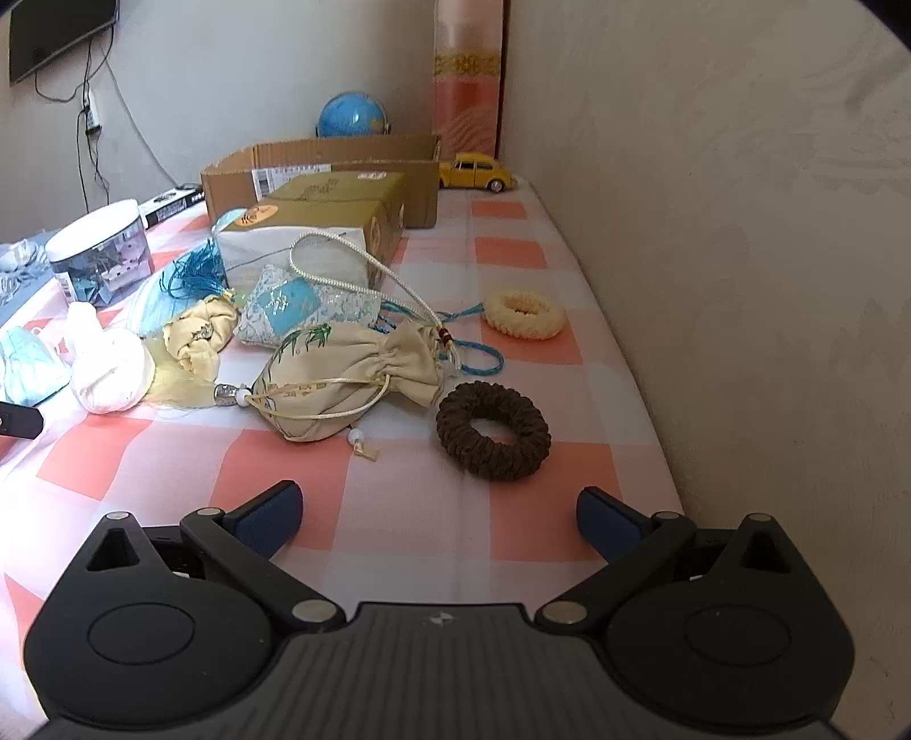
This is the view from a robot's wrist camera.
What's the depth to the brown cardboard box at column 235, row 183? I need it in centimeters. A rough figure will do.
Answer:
~32 centimeters.
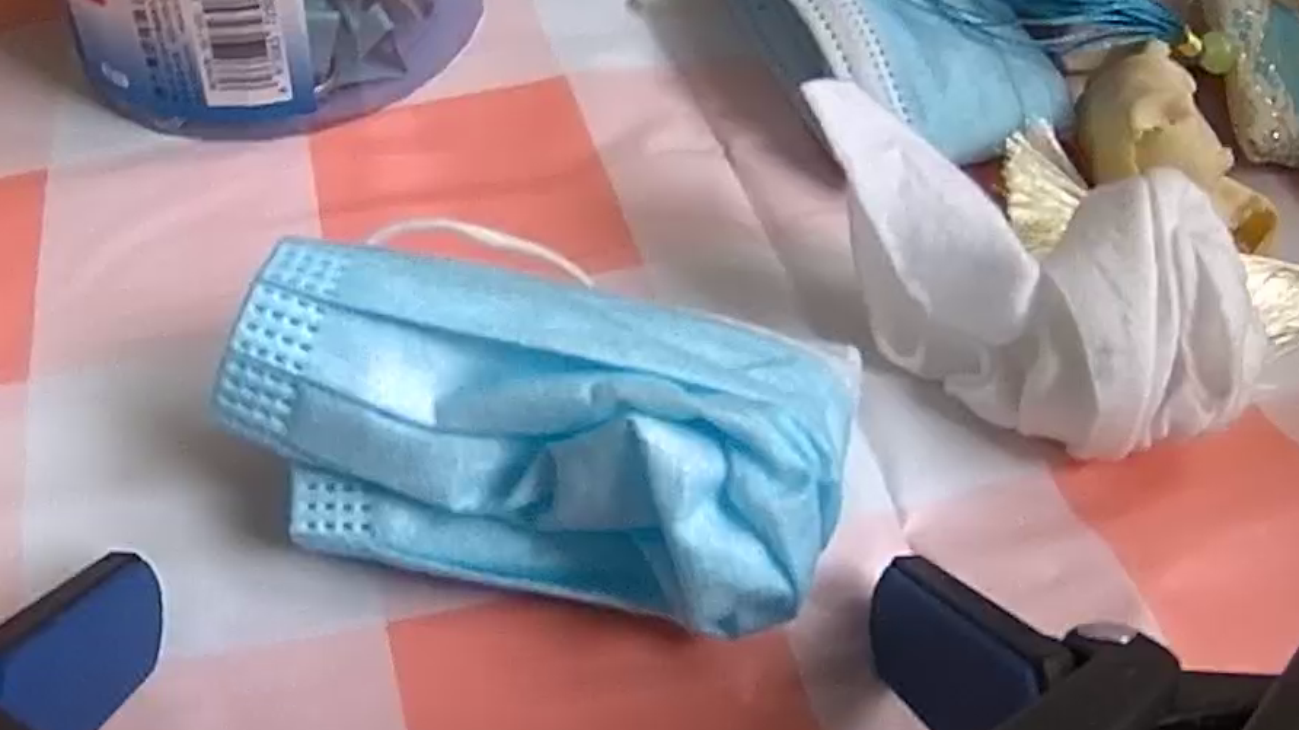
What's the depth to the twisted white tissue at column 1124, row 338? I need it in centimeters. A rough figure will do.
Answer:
~15 centimeters.
